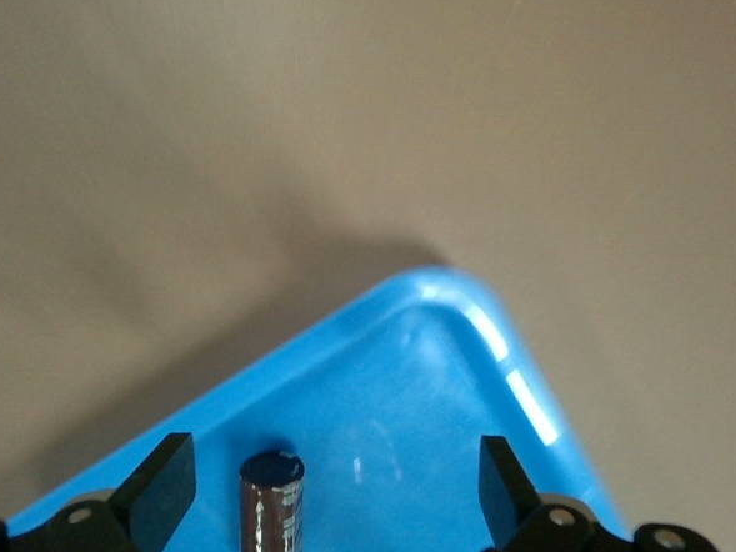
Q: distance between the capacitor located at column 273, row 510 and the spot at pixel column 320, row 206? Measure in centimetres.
13 centimetres.
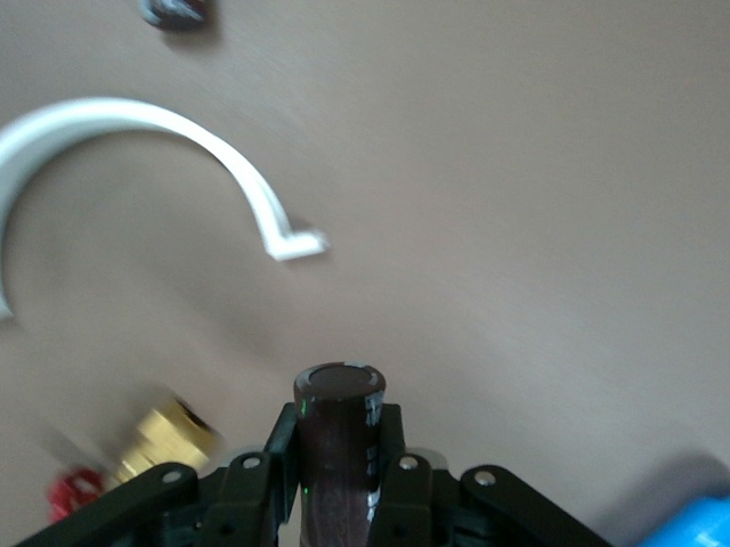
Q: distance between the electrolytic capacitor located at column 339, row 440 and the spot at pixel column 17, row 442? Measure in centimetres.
23 centimetres.
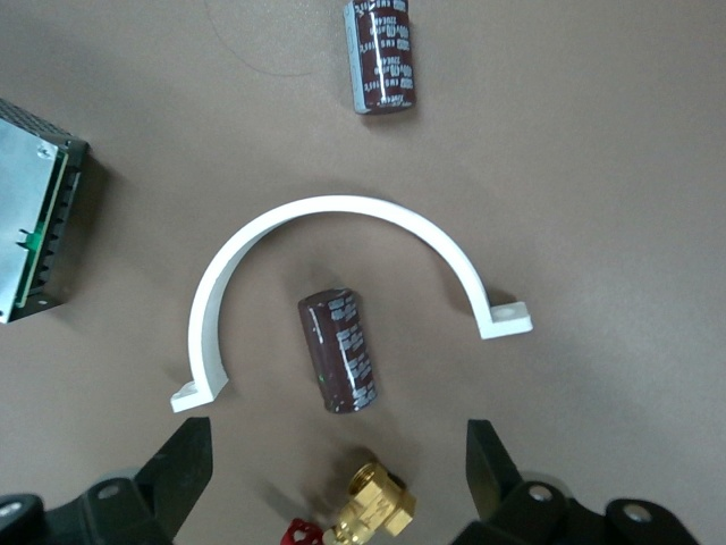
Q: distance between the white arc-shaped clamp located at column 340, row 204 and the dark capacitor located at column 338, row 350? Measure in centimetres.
7 centimetres.
